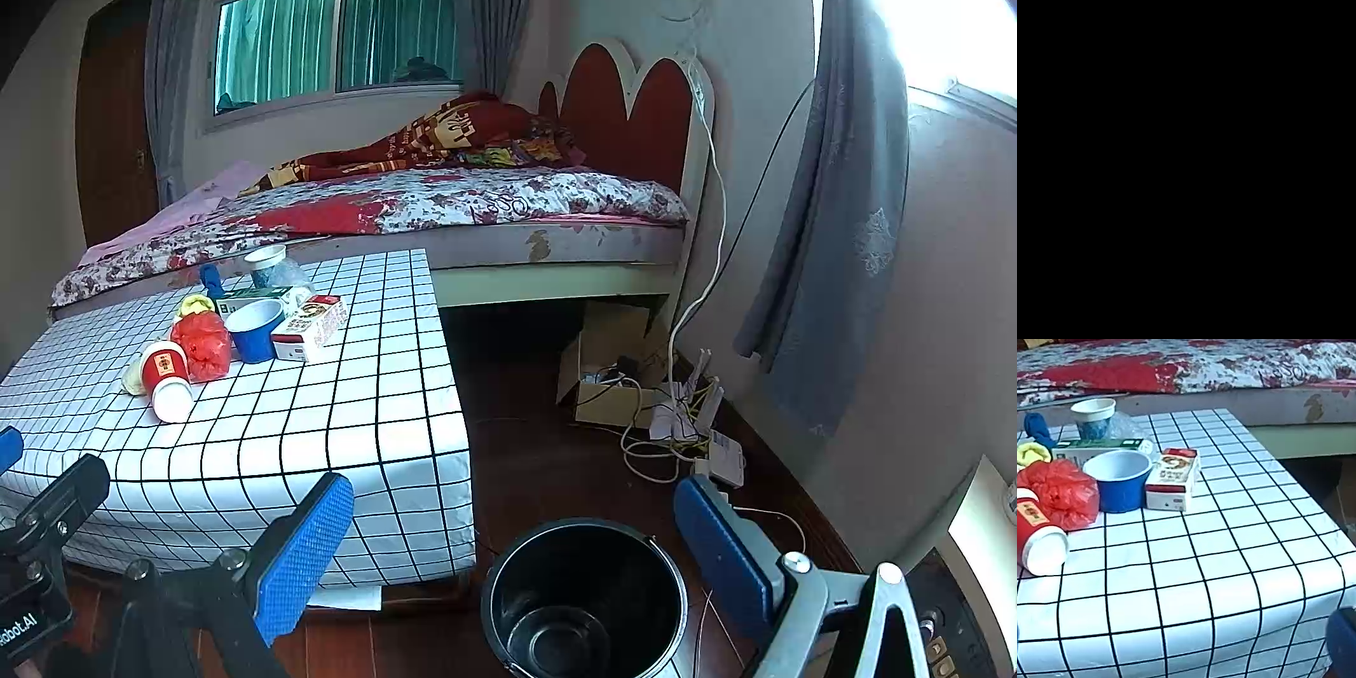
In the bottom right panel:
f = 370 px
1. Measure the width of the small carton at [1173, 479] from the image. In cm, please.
5.7 centimeters
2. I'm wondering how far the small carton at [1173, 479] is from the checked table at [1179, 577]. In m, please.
0.139 meters
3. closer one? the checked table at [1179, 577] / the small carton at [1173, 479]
the checked table
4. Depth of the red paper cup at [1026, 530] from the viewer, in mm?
338 millimeters
